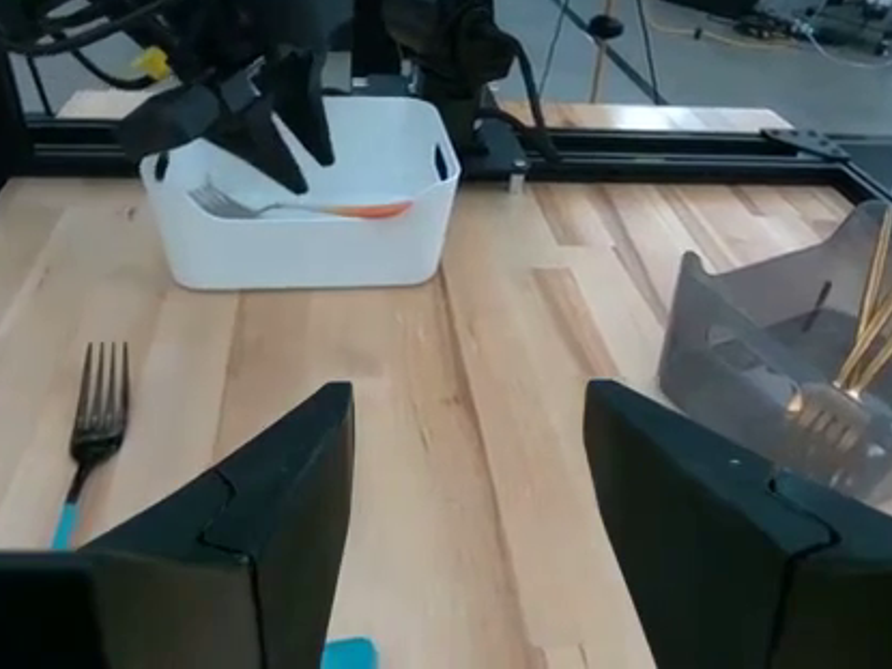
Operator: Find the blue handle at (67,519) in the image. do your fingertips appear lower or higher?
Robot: higher
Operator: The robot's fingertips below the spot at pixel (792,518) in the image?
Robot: no
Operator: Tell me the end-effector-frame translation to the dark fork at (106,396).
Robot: left 17.4 centimeters, down 12.9 centimeters, forward 22.7 centimeters
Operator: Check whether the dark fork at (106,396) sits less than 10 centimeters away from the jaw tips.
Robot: no
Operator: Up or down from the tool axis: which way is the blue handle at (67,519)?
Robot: down
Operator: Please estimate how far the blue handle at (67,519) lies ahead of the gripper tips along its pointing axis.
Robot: about 15.7 centimeters
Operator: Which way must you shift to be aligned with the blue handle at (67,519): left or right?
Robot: left
